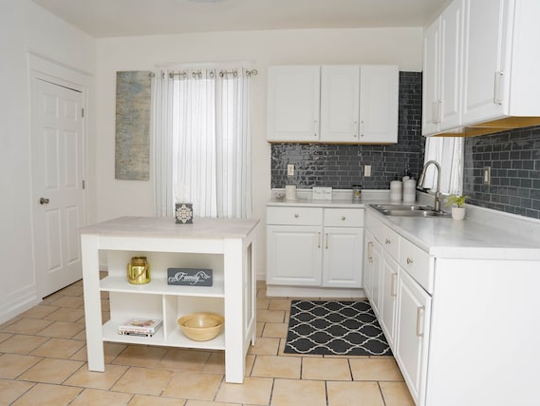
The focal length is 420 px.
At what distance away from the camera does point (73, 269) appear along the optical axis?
14.4 ft

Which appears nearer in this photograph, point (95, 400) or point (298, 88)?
point (95, 400)

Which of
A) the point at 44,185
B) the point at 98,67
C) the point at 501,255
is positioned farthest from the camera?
the point at 98,67

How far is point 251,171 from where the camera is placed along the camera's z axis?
459 cm

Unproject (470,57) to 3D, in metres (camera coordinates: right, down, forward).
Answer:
(1.08, -0.78, 2.31)

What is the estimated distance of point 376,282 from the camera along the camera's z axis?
3.34 m

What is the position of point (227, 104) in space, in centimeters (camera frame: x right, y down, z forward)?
(-46, -107, 456)

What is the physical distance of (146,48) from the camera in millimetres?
4694

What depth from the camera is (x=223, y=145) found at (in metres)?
4.58

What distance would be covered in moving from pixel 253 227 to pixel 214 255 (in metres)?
0.31

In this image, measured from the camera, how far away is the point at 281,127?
4.18m

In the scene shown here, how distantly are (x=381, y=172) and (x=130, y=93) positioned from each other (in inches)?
114

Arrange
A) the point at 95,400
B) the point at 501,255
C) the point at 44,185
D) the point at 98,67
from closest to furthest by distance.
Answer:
the point at 501,255, the point at 95,400, the point at 44,185, the point at 98,67

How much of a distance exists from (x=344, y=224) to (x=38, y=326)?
2.75 m

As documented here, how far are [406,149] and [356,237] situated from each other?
117cm

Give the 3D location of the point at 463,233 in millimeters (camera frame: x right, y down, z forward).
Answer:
(1064, 167, 2352)

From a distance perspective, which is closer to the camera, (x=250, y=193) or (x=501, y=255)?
(x=501, y=255)

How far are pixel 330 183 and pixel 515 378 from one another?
9.26 feet

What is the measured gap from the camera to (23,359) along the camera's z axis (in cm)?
275

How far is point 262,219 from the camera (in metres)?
4.67

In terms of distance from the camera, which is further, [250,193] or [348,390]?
[250,193]

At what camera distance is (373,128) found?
412 centimetres

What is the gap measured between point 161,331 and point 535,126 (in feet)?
8.13
